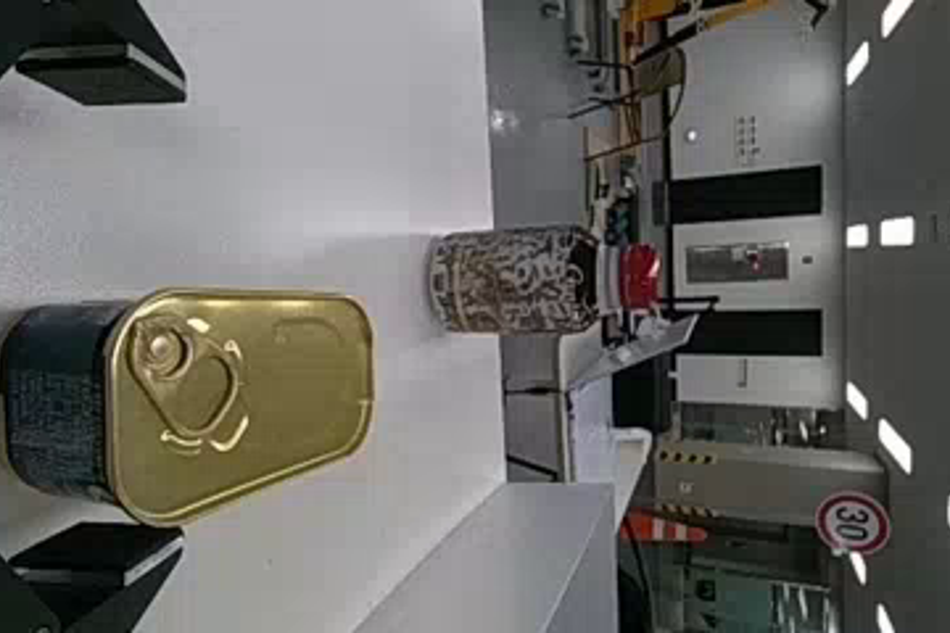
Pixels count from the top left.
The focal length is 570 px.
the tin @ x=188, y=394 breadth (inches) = 2
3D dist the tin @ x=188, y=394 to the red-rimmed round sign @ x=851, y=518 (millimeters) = 4972
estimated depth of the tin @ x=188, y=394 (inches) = 6
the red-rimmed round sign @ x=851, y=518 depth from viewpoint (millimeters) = 3991
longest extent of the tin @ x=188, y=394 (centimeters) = 11
